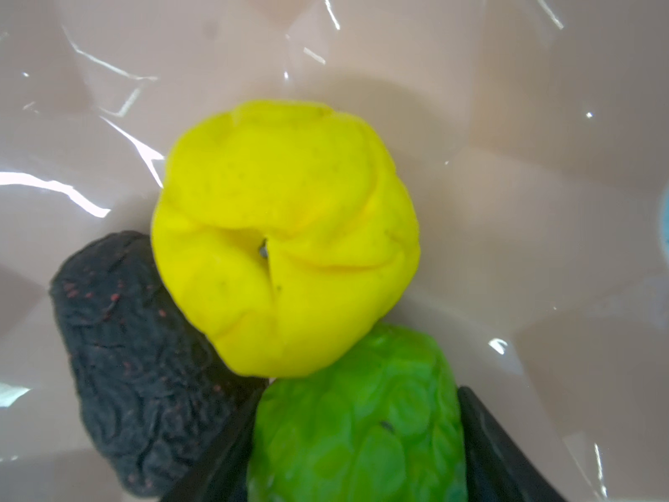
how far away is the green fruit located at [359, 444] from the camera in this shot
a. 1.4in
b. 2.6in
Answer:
b. 2.6in
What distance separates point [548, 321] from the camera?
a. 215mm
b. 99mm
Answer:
b. 99mm
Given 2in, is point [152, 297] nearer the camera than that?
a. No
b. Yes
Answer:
a. No
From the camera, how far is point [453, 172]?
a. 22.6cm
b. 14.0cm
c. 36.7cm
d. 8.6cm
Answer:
d. 8.6cm
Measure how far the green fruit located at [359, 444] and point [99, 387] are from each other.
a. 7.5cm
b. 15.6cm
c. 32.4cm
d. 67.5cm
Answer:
a. 7.5cm
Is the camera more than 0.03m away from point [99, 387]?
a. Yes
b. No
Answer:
a. Yes
